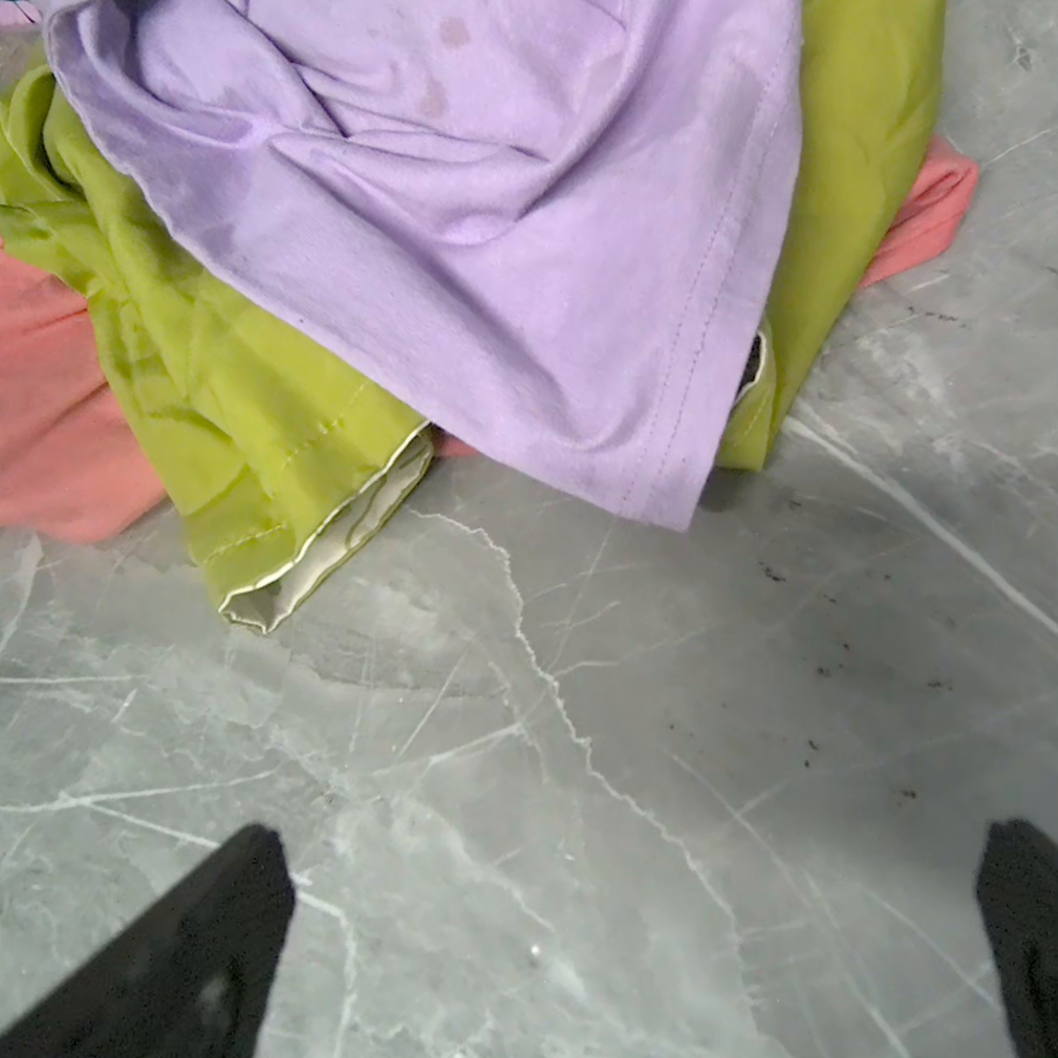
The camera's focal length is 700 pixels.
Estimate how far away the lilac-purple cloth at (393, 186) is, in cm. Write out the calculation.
True size ≈ 19.9 cm
Endpoints: (139, 186), (792, 186)
Apparent size = 792 - 139 = 653 px
Distance from the camera = focal length × true size / apparent size = 700 × 19.9 / 653 = 21.3 cm
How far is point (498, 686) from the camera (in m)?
0.211
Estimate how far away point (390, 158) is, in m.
0.212
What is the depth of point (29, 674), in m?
0.251
